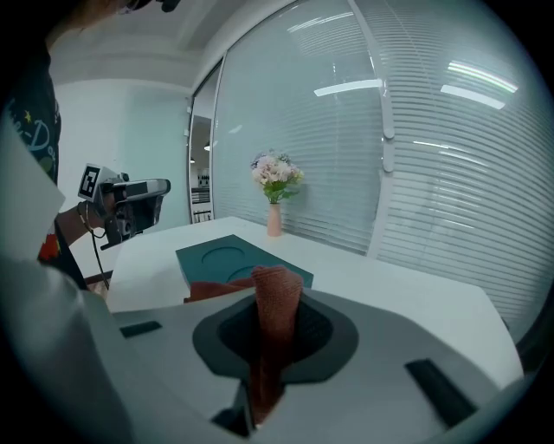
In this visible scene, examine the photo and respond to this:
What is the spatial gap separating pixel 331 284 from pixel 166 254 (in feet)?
1.62

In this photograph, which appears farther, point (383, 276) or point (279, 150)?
point (279, 150)

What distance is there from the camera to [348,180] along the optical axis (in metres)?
0.39

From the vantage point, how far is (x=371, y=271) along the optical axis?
303 mm

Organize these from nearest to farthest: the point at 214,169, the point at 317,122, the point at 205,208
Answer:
the point at 317,122, the point at 214,169, the point at 205,208

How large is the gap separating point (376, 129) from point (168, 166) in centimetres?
206.0

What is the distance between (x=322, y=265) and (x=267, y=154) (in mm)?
398

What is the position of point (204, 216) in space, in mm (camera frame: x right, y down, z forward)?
(-1427, -94, 2299)

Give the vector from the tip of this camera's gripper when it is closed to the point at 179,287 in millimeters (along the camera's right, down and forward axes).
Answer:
(-213, 93, 122)

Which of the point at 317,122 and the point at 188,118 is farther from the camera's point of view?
the point at 188,118

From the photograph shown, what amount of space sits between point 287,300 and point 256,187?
0.65m

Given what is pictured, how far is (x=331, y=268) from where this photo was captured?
0.33 meters

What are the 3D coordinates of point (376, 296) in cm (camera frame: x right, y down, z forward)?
(21.0, 16.3, 22.2)

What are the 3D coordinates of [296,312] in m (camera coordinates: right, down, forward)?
(0.012, 0.065, 0.082)

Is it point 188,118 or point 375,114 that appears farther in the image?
point 188,118

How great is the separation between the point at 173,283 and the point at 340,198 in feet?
1.77

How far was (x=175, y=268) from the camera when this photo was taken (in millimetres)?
286

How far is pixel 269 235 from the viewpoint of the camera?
0.53 meters

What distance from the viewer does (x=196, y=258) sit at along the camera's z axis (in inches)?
8.73

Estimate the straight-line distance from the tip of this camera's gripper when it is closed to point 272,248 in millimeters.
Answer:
329

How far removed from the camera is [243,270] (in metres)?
0.21

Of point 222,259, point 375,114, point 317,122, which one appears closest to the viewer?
point 222,259

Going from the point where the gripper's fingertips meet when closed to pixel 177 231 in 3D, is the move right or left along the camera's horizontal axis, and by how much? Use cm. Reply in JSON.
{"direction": "left", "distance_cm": 48.4}

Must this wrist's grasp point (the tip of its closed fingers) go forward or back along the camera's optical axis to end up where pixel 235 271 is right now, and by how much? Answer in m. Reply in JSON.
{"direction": "forward", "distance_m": 0.094}

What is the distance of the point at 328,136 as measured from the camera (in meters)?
0.40

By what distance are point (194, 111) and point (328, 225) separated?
90.29 inches

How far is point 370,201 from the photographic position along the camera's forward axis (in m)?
0.36
